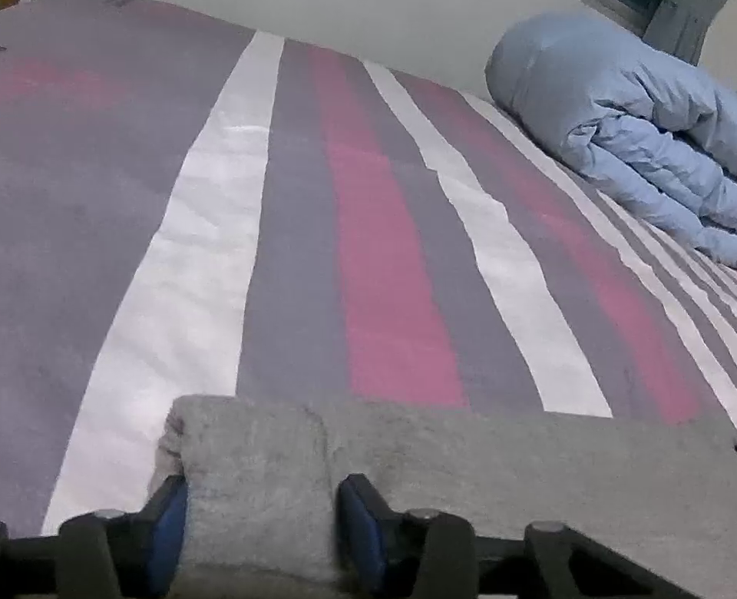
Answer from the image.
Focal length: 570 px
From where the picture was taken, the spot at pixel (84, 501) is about 13.8cm away.
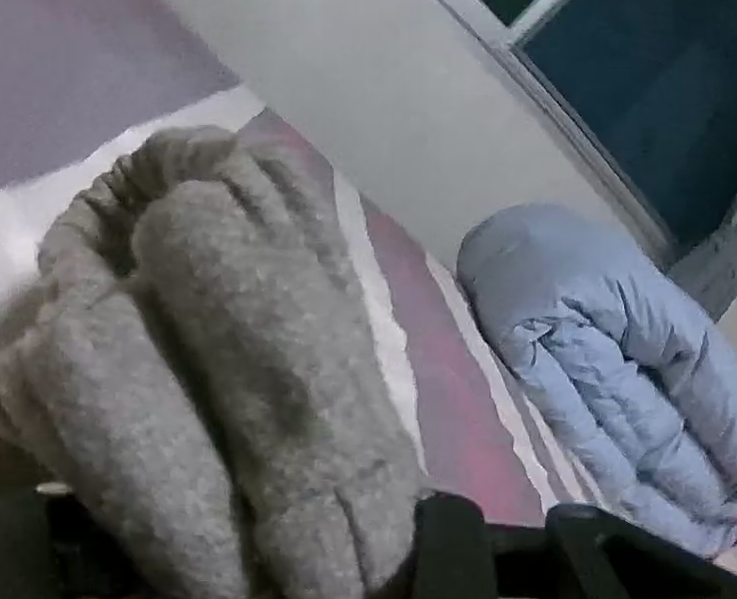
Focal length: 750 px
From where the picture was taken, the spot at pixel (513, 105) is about 169.3cm away.
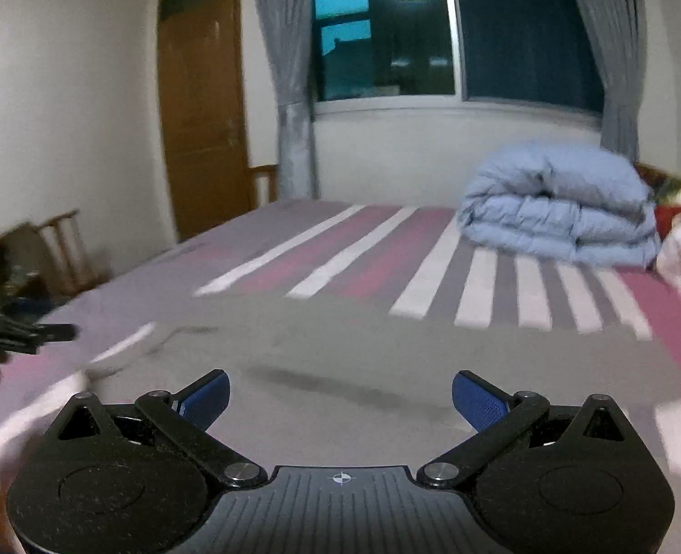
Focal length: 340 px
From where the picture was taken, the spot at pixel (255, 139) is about 182.8cm away.
